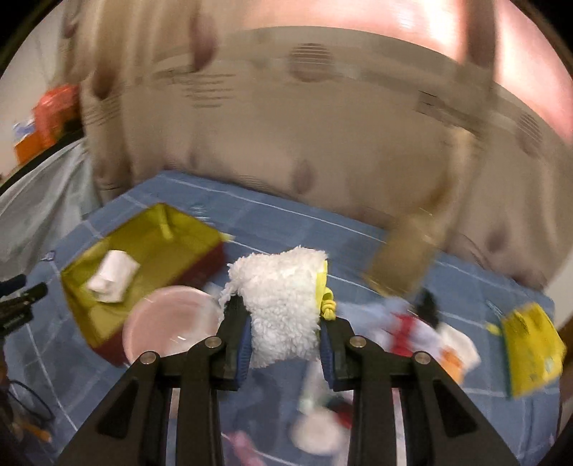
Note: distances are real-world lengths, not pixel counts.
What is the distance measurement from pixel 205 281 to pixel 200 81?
16.03 inches

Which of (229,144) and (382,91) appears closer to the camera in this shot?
(382,91)

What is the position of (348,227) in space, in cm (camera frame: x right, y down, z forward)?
(12.1, -3.1, 40.8)

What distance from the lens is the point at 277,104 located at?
0.349m

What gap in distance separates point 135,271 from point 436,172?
52.8 centimetres

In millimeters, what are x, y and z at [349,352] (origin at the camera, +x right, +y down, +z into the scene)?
(24, 41, 73)

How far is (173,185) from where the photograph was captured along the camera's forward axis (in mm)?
490

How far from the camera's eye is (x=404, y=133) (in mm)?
297

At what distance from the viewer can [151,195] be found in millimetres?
453

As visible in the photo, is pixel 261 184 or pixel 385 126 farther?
pixel 261 184

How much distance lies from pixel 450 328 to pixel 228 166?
520 mm

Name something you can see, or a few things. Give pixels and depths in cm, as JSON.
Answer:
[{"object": "bench", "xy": [272, 222], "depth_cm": 40.3}]

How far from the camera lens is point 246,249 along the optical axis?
1.137 ft

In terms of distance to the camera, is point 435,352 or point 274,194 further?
point 274,194

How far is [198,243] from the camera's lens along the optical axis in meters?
0.344

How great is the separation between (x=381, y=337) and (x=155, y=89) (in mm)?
689

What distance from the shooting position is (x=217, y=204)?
0.438 meters

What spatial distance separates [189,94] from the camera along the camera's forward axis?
0.382 meters
